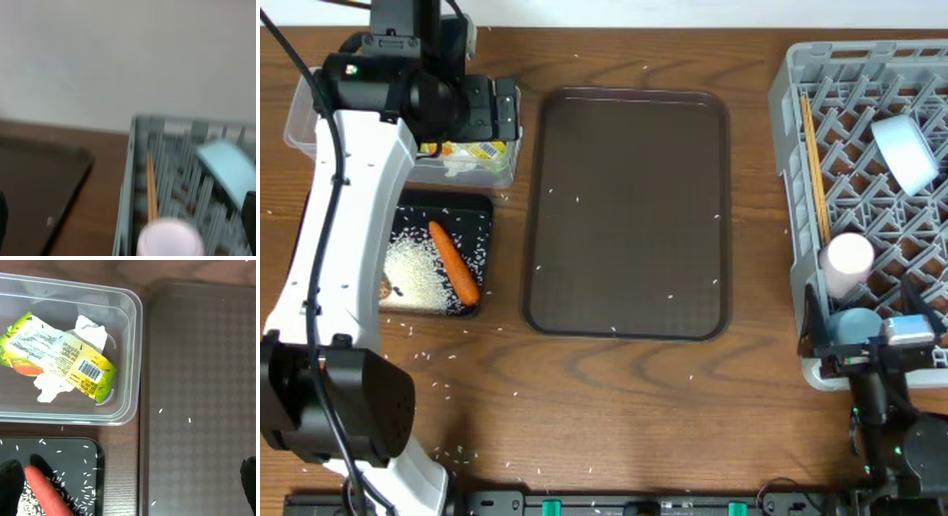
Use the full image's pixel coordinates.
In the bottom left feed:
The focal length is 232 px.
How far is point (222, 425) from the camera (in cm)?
33.2
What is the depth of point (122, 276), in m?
0.325
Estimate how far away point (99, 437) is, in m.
0.311
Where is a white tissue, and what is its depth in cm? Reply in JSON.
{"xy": [90, 330], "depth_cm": 28.6}
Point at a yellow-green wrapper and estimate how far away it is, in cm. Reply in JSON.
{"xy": [57, 356], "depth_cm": 26.3}
